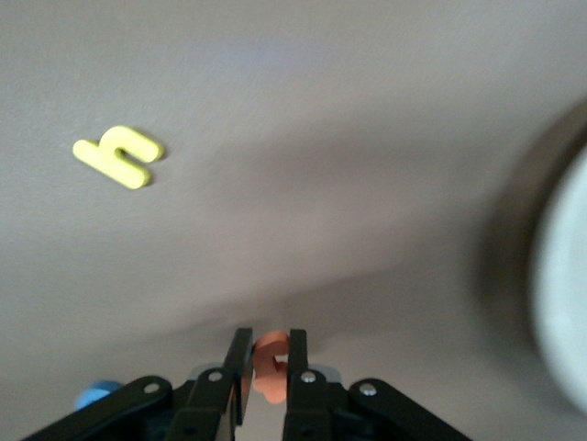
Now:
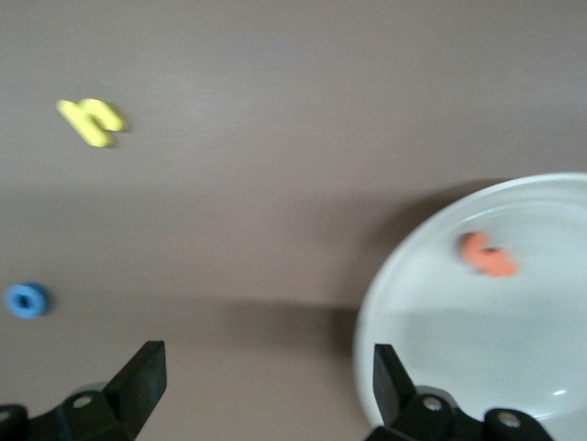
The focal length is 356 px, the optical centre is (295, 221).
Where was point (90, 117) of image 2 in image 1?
[117, 151]
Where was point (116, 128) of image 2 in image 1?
[153, 157]
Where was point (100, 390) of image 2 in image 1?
on the gripper
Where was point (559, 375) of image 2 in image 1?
out of view
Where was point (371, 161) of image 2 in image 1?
[483, 96]
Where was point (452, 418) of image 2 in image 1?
on the gripper
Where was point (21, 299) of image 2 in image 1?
hidden
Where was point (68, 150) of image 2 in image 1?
[98, 204]
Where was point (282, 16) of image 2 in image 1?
out of view
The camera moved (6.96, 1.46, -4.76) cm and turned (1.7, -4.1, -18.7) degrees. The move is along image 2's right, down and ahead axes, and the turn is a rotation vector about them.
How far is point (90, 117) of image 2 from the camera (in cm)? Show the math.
Match in image 1: (117, 151)
Lens distortion: small
Corrected for the turn = (117, 151) rotated by (-1.7, 4.1, 18.7) degrees = (177, 116)
Shift in x = 177 − 90 = 87 px
Pixels from centre = 177 − 295 = -118 px
Depth = (focal length × move right − pixels from centre × move ahead) ÷ shift = (356 × 6.96 − (-118) × (-4.76)) ÷ 87 = (2477.76 − 561.68) ÷ 87 = 1916.08 ÷ 87 = 22.0 cm
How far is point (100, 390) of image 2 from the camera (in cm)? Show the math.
Match in image 1: it moves with the camera, so can't triangulate
Depth by eye ≈ 11.3 cm
